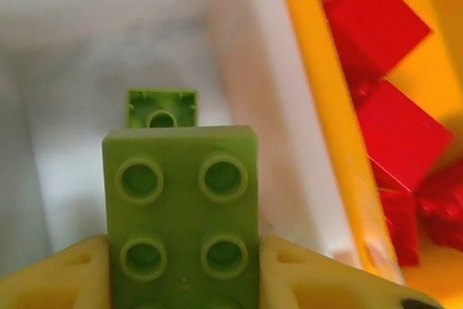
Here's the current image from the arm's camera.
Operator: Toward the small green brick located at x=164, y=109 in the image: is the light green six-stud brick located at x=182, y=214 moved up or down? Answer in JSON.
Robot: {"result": "up"}
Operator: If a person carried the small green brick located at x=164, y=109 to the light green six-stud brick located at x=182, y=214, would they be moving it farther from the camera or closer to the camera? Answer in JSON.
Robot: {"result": "closer"}
